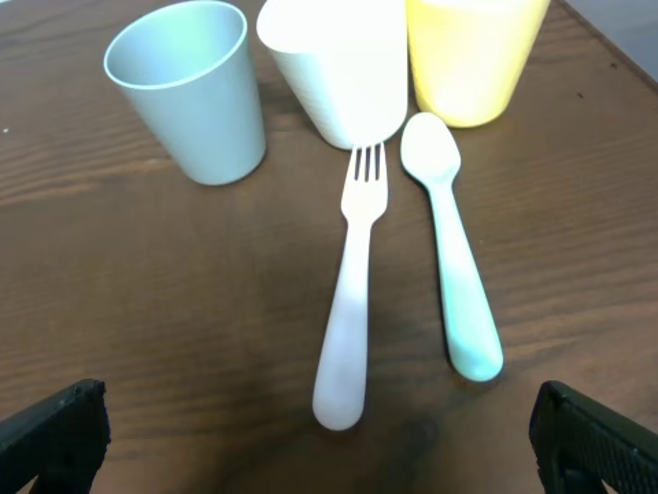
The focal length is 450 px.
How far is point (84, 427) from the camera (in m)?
0.088
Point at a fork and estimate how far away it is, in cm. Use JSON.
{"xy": [342, 375], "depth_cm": 19.2}
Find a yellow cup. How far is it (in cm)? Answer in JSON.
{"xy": [469, 34], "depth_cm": 21.7}
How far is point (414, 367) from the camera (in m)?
0.199
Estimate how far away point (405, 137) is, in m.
0.267
